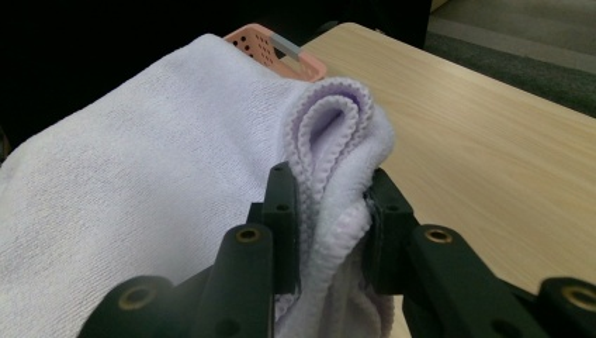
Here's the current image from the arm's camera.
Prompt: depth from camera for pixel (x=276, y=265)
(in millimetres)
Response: I'd say 78 millimetres.

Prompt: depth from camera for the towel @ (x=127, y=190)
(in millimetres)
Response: I'd say 139 millimetres.

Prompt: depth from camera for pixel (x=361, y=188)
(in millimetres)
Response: I'd say 89 millimetres.

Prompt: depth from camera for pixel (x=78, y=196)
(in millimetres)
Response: I'd say 133 millimetres.

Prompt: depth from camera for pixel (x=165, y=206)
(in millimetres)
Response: I'd say 139 millimetres.

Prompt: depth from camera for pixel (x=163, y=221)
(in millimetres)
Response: I'd say 134 millimetres.

